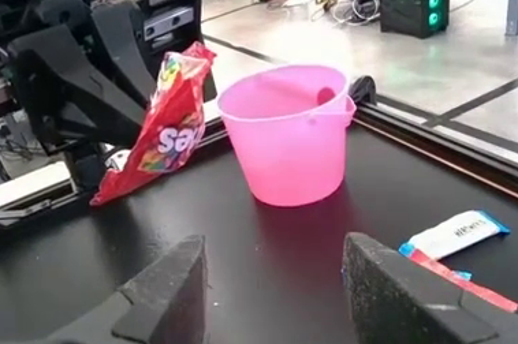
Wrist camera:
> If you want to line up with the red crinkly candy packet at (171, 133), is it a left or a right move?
left
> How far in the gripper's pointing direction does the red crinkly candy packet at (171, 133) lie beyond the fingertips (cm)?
6.5
